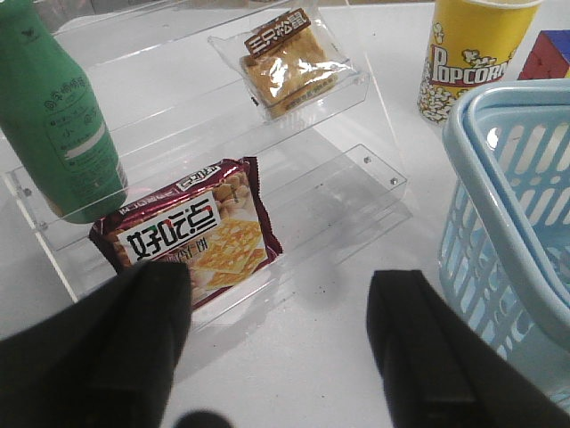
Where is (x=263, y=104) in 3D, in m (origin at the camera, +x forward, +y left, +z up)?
(0.421, 0.022, 0.086)

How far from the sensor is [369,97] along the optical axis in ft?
2.137

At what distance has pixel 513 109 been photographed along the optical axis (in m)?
0.354

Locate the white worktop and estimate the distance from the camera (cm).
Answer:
(303, 358), 39.3 cm

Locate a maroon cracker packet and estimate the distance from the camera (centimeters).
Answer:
(191, 235), 36.3 centimeters

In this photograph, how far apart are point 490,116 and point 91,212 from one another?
0.324m

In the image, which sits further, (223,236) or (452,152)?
(223,236)

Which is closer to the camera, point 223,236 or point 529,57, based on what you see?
point 223,236

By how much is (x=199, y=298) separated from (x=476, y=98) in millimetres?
285

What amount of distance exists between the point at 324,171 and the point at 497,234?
0.995ft

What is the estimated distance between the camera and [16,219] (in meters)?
0.499

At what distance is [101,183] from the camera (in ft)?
1.134

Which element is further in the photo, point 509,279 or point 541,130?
point 541,130

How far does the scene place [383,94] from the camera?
2.147ft

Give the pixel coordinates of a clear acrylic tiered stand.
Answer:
[356, 99]

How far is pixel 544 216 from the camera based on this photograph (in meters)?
0.449

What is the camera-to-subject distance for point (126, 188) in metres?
0.357

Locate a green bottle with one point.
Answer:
[58, 117]

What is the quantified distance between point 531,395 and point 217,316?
37.3 cm

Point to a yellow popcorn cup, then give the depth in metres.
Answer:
(468, 53), 0.512 metres

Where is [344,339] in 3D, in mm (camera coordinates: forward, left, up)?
(405, -54, -134)

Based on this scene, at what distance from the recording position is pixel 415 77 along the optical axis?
26.92 inches
